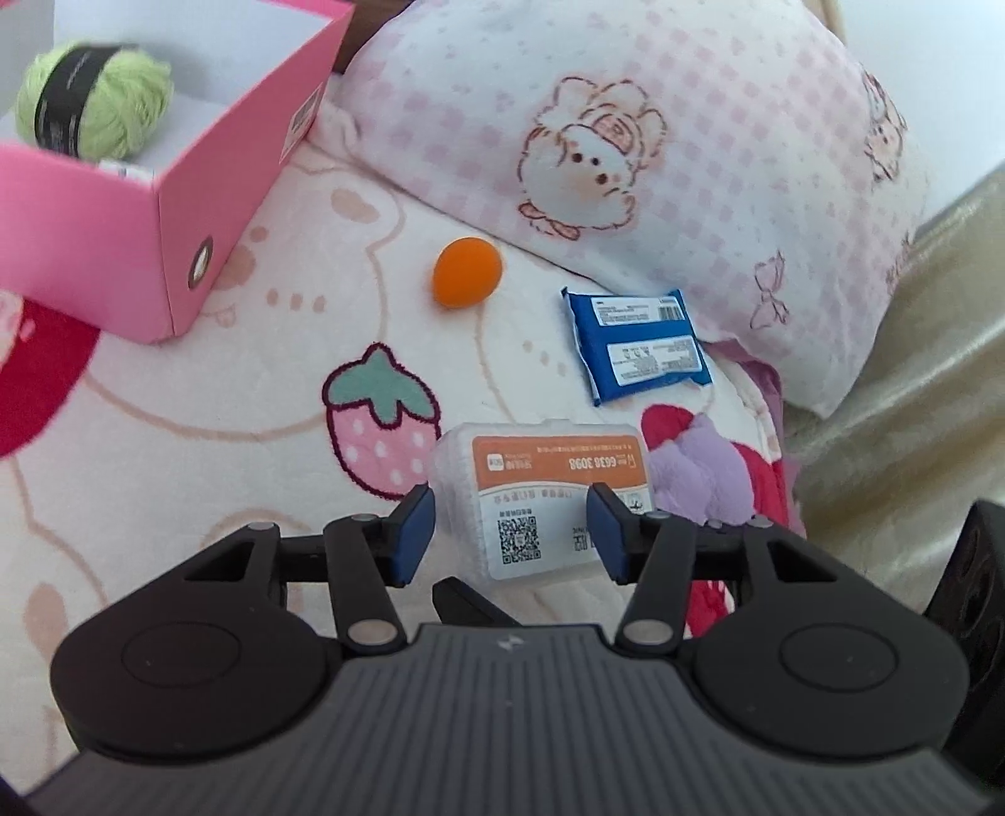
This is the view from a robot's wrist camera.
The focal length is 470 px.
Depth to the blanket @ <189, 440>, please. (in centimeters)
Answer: Roughly 17.2 cm from the viewpoint.
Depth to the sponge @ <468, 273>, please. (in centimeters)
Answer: Roughly 26.7 cm from the viewpoint.
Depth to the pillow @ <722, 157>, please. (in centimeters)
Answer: Roughly 32.7 cm from the viewpoint.
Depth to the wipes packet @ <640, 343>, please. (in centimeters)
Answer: Roughly 33.5 cm from the viewpoint.
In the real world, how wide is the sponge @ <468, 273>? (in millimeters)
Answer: I'd say 43 mm.
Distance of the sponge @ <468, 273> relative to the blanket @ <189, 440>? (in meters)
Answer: Around 0.176 m, point to point.
